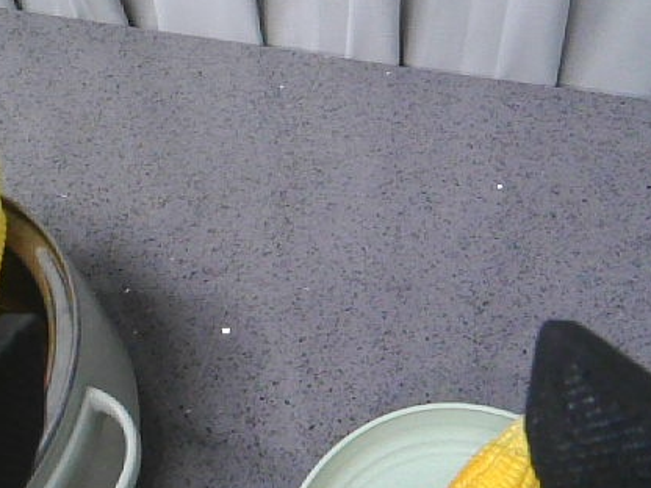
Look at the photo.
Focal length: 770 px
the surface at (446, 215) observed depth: 0.57m
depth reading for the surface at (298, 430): 0.48m
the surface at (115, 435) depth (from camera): 0.38m
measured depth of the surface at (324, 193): 0.59m
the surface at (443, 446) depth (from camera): 0.45m
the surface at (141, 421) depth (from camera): 0.49m
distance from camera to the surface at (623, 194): 0.58m
